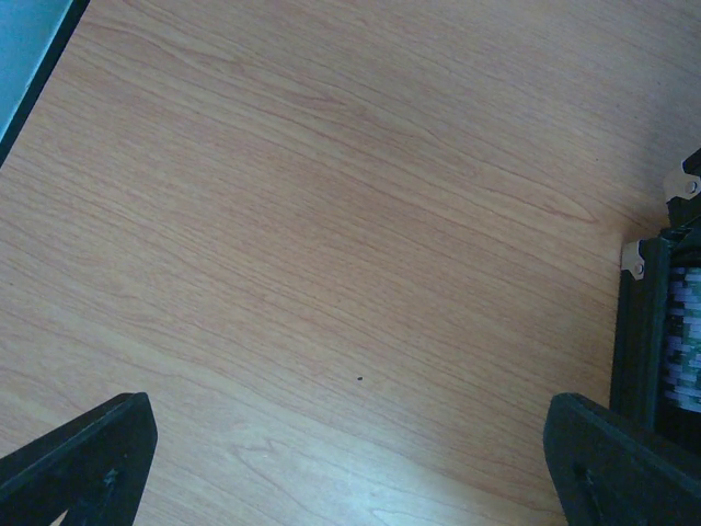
1. Depth of the surface at [524, 107] from the viewer?
0.248 m
2. Depth of the surface at [622, 137] from the viewer?
0.247 m
3. Depth of the surface at [294, 316] from the viewer?
0.242 m
4. Depth of the surface at [308, 265] from the viewer?
0.244 m
